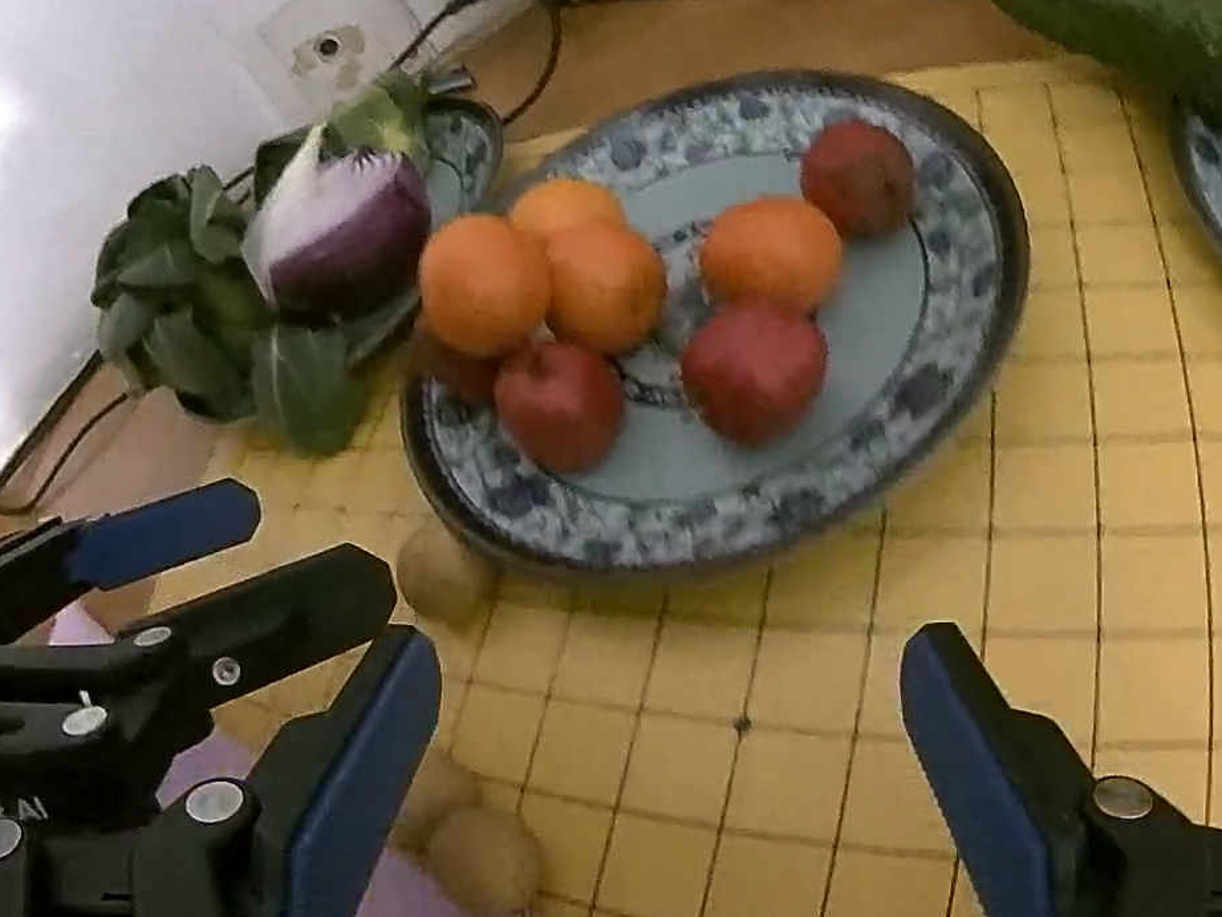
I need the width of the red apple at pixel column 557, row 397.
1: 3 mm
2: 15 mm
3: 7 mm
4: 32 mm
4: 32 mm
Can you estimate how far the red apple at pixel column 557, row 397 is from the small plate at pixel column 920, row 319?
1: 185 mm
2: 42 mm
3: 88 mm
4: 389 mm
3: 88 mm
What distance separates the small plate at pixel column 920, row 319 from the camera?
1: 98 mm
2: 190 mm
2: 190 mm
